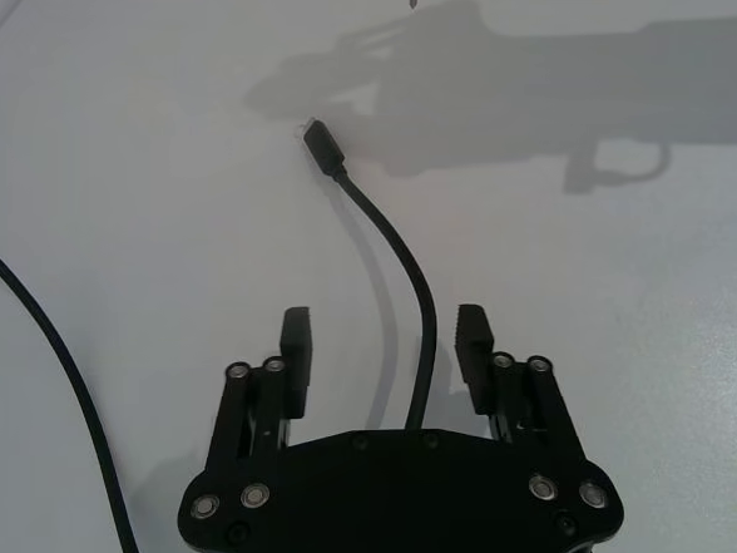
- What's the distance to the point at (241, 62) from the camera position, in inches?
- 12.4 in
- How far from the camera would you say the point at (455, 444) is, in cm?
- 11.1 cm
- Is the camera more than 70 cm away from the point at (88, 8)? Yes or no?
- No
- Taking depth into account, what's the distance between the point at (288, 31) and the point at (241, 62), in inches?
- 1.4 in
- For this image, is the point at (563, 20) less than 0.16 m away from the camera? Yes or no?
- No
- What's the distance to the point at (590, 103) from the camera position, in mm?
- 253 mm
